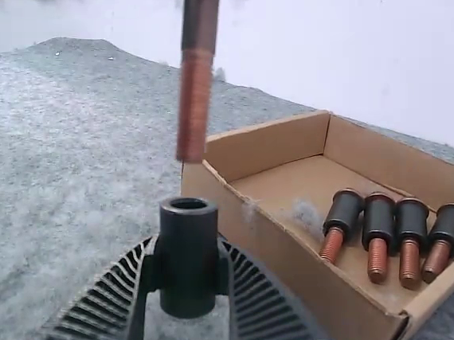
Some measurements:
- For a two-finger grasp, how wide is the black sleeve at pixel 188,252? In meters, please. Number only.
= 0.019
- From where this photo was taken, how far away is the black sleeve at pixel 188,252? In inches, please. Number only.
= 4.3
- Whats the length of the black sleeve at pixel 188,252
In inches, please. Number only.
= 1.5
